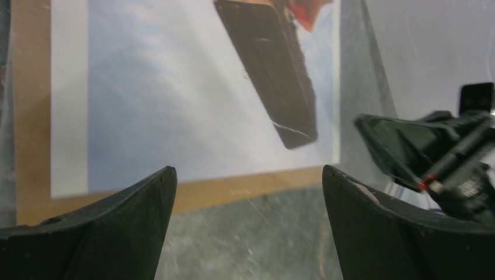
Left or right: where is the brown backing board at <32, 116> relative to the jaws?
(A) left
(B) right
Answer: A
